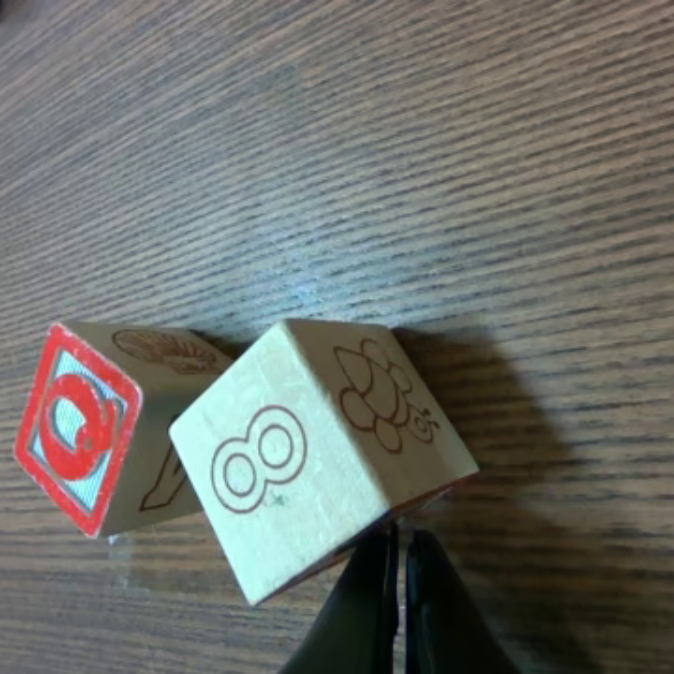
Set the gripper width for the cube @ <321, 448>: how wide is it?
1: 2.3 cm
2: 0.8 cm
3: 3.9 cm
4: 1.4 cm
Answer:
3: 3.9 cm
